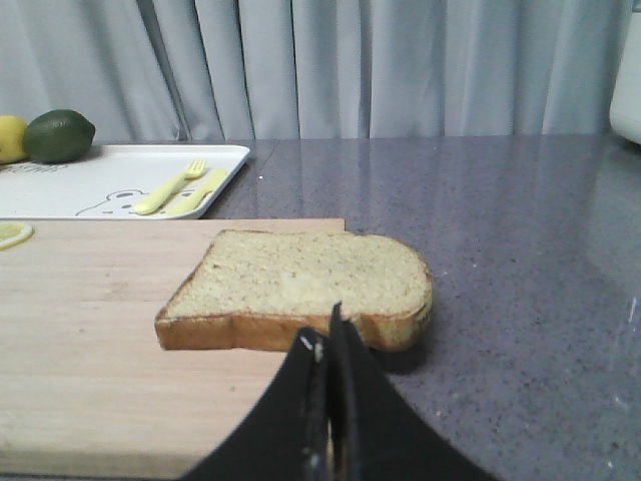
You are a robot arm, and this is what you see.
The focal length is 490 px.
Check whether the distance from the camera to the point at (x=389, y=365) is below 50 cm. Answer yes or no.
yes
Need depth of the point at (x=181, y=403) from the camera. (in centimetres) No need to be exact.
22 cm
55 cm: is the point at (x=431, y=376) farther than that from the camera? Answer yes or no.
no
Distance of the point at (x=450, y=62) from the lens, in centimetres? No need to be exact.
70 cm
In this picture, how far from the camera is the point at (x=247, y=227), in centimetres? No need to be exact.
40 cm
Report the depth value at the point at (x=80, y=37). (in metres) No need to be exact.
0.72 m
